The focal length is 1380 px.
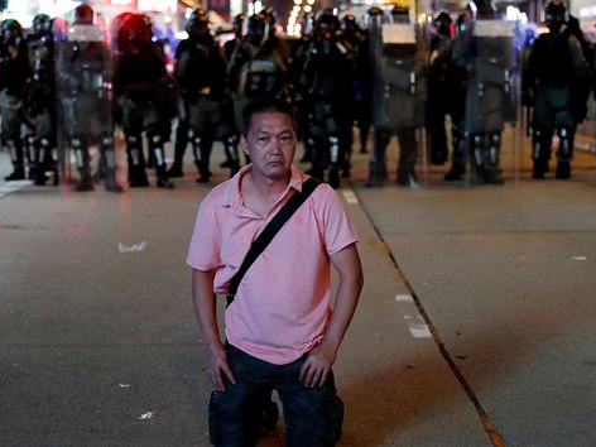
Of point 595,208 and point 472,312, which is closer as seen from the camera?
point 472,312

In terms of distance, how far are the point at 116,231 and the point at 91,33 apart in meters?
4.16

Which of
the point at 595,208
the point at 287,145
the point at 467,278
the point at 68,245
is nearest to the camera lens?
the point at 287,145

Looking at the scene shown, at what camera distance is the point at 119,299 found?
839 cm

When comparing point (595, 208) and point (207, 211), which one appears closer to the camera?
point (207, 211)

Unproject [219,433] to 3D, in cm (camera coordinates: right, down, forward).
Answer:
(-28, 74, 481)

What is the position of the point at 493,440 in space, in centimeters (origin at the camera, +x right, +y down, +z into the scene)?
(76, 85, 538)

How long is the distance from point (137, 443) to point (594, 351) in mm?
2577

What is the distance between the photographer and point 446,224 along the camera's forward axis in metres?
11.8

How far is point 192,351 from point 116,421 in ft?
4.24

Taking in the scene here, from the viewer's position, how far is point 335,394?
15.8ft

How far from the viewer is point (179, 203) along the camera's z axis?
13624 millimetres

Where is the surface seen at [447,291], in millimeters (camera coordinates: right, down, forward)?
(931, 420, 8570)

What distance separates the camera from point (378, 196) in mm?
14320

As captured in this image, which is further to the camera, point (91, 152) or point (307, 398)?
point (91, 152)

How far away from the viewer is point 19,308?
8104mm

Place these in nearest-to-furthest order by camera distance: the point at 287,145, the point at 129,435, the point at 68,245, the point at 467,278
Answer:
the point at 287,145 < the point at 129,435 < the point at 467,278 < the point at 68,245

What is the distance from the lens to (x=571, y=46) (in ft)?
51.1

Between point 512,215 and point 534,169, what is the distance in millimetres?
3876

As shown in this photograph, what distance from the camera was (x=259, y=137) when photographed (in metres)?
4.64

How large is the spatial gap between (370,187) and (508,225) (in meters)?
3.68

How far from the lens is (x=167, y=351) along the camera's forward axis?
6940mm

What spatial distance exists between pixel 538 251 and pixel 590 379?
3.93 m
